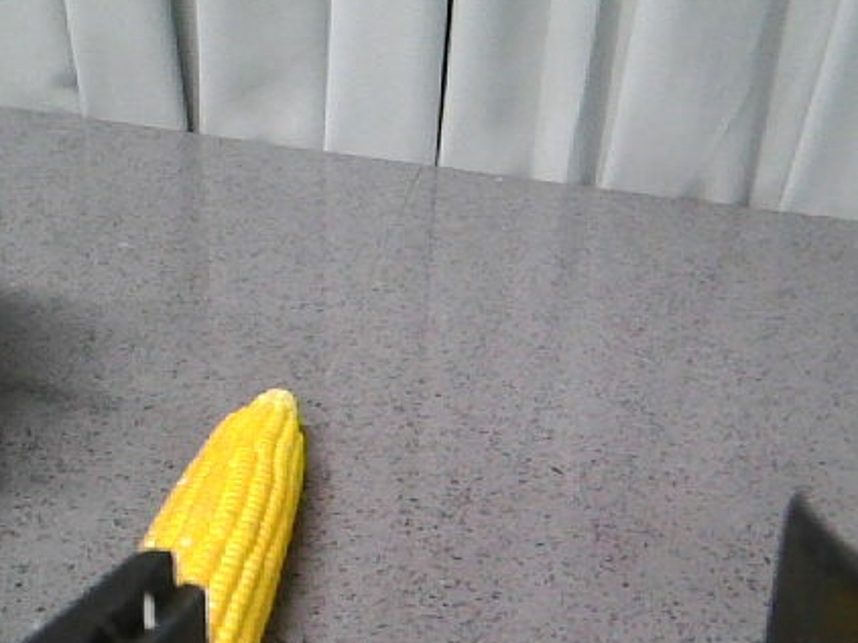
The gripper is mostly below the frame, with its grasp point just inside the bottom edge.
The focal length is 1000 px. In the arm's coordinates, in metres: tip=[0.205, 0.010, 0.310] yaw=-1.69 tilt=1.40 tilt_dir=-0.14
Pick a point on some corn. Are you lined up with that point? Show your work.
Corn: pixel (232, 536)
Going straight down, the gripper lands: below the image
Error right in the image ≈ -0.076 m
Error up in the image ≈ 0.186 m
Image right, in the arm's axes = (cos(yaw), sin(yaw)) = (cos(-1.69), sin(-1.69)) = (-0.119, -0.993)
Image up, in the arm's axes = (-sin(yaw), cos(yaw)) = (0.993, -0.119)
Move = error right * image right + error up * image up = -0.076 * (-0.119, -0.993) + 0.186 * (0.993, -0.119) = (0.194, 0.053) m
Target = tip + move = (0.205, 0.010) + (0.194, 0.053) = (0.399, 0.063) m
Distance to move = sqrt(0.194^2 + 0.053^2) = 0.201 m
Lined up (within 0.02 m)? 0.201 >= 0.02, so no
